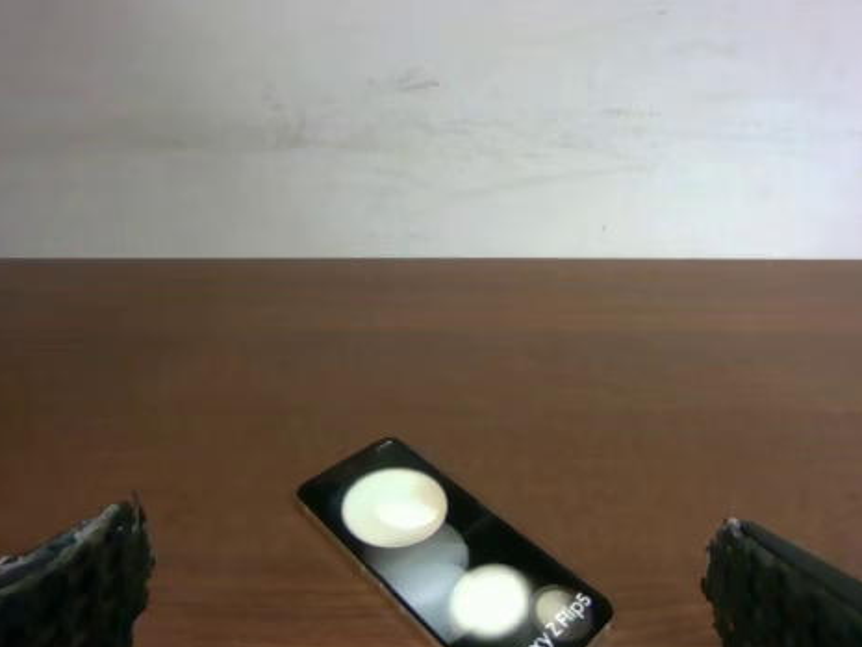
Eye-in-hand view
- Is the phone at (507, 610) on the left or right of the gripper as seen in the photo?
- Right.
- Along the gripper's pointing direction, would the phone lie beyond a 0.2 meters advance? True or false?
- False.
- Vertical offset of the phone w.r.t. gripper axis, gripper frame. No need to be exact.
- Down: 0.16 meters.
